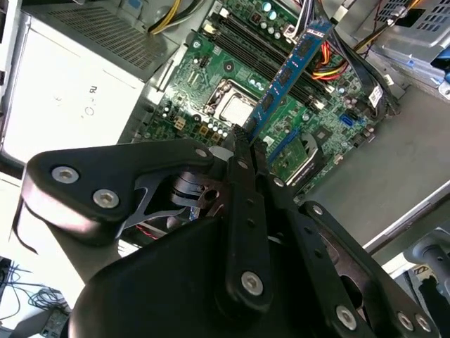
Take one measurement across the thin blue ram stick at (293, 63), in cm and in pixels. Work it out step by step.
Real span ≈ 6.8 cm
Edges: (248, 129), (324, 20)
Span in the image = √((324 − 248)² + (129 − 20)²) = 133 px
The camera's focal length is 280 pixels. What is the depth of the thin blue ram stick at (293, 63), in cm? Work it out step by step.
Depth = focal length × real span / span in the image = 280 × 6.8 / 133 = 14.3 cm
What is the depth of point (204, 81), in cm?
32.8
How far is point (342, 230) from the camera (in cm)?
11.1
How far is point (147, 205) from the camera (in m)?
0.101
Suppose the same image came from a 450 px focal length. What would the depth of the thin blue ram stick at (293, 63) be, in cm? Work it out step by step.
Depth = focal length × real span / span in the image = 450 × 6.8 / 133 = 23.0 cm
